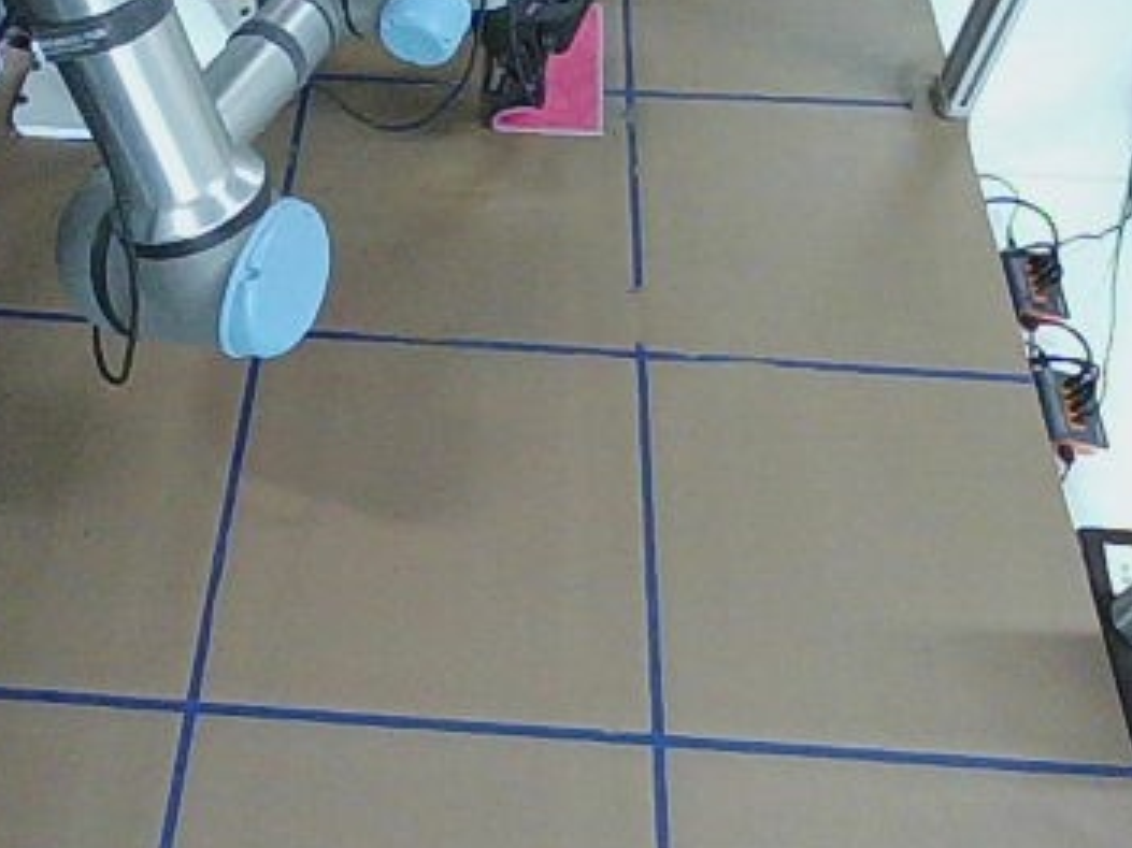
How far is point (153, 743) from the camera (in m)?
1.00
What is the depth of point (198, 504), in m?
1.14
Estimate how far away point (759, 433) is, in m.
1.19
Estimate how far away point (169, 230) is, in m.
0.80
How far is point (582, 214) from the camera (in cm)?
135.4
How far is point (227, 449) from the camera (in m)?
1.17
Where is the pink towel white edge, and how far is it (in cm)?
(575, 104), 144.6 cm
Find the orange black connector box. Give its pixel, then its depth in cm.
(1033, 272), 138.0 cm
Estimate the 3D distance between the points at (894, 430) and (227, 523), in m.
0.66
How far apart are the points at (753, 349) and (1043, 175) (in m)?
0.58
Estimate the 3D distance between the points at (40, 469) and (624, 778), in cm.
61.5
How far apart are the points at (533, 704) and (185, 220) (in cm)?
51.5
